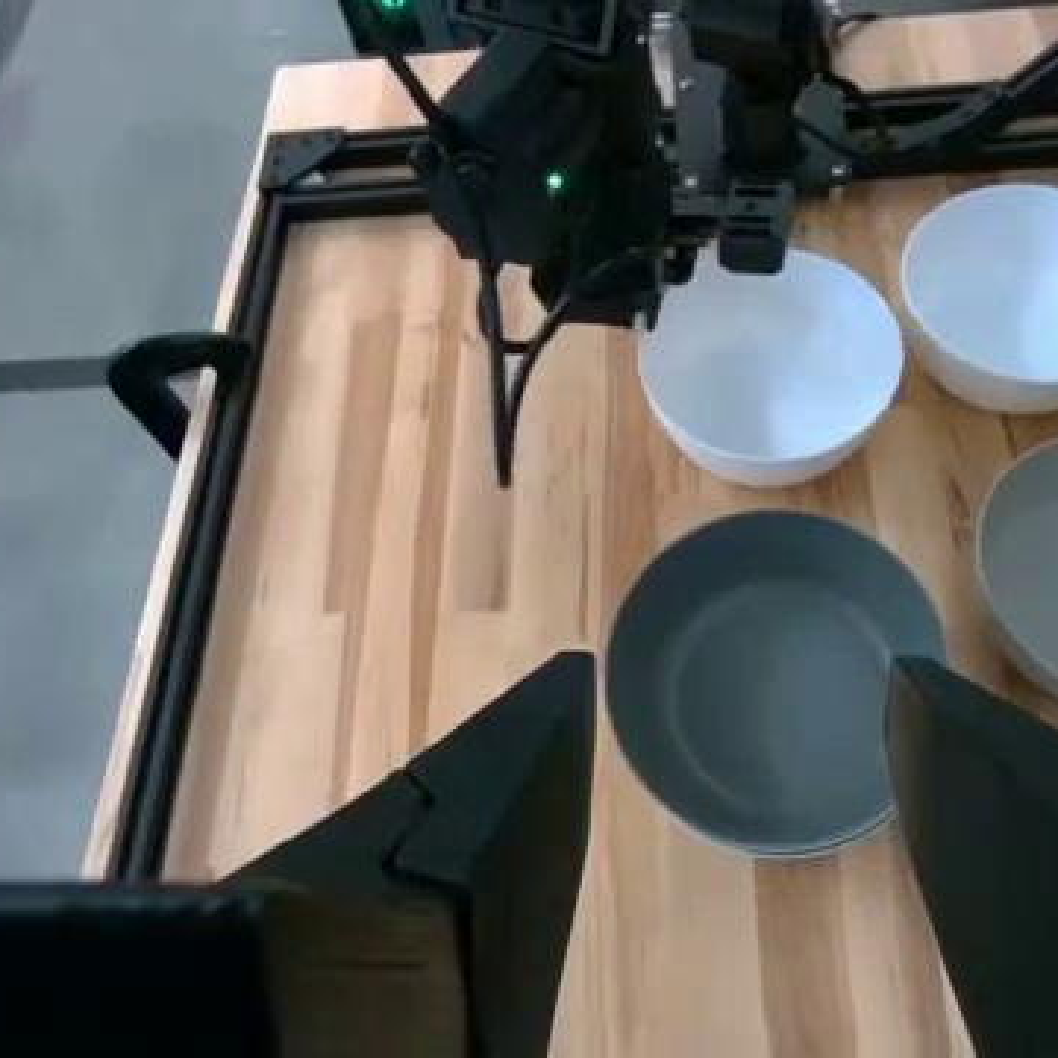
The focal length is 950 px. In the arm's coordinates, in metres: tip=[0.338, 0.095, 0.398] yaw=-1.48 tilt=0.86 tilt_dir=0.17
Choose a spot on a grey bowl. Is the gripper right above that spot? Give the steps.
Grey bowl: pixel (771, 615)
Where the gripper would land: (765, 980)
Offset right in the image: about 0.012 m
Offset up in the image: about 0.172 m
Image right, in the arm's axes = (cos(yaw), sin(yaw)) = (cos(-1.48), sin(-1.48)) = (0.091, -0.996)
Image up, in the arm's axes = (-sin(yaw), cos(yaw)) = (0.996, 0.091)
Move = offset right * image right + offset up * image up = 0.012 * (0.091, -0.996) + 0.172 * (0.996, 0.091) = (0.172, 0.004) m
Target = tip + move = (0.338, 0.095) + (0.172, 0.004) = (0.510, 0.099) m
Length of the move = sqrt(0.172^2 + 0.004^2) = 0.172 m
Lined up (within 0.02 m)? 0.172 >= 0.02, so no
